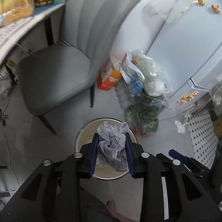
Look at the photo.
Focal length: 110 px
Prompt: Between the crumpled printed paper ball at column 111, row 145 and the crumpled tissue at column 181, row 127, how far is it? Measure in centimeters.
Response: 133.6 centimetres.

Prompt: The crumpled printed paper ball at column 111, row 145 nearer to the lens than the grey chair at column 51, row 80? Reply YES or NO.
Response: YES.

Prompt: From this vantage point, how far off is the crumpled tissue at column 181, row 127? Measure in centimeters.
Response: 110.1 centimetres.

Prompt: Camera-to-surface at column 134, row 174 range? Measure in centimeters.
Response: 6.4 centimetres.

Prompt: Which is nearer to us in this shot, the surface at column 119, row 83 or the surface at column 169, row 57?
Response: The surface at column 169, row 57.

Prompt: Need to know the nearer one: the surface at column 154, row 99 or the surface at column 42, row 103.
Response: The surface at column 42, row 103.

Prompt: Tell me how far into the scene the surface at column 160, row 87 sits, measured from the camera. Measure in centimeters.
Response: 62.7 centimetres.

